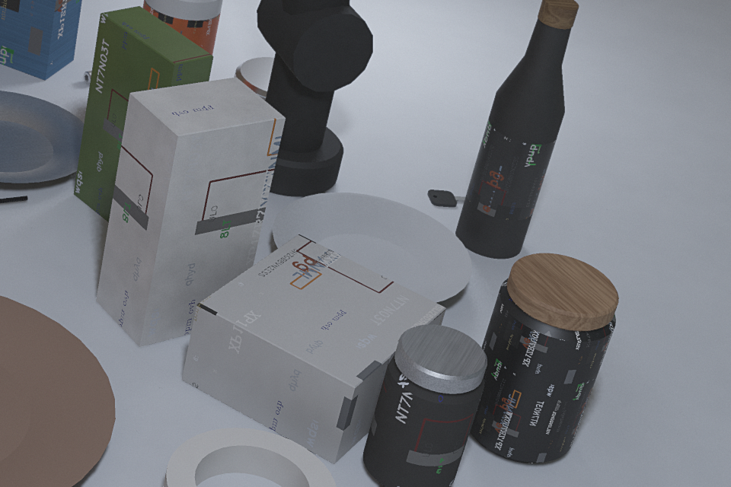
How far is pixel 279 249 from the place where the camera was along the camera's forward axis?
1.235 metres

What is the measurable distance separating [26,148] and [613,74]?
27.78 inches

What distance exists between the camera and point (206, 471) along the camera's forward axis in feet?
3.599

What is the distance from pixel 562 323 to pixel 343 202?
1.113ft

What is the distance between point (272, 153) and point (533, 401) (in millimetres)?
256

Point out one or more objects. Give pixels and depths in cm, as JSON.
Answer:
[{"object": "key", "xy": [444, 198], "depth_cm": 149.4}]

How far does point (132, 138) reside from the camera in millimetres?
1163

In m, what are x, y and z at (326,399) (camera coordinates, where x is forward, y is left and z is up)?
(1.126, 0.027, -0.106)

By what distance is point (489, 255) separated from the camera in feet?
4.681

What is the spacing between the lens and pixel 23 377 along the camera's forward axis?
3.746 feet

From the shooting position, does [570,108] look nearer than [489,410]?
No

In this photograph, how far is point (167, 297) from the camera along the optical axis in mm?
1199

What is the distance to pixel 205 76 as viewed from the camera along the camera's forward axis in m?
1.267

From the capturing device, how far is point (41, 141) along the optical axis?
142.1 cm

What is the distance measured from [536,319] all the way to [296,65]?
1.165 ft

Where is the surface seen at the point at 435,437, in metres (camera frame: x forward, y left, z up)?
(1.099, -0.046, -0.129)

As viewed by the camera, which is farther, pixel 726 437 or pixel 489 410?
pixel 726 437

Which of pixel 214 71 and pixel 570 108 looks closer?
pixel 214 71
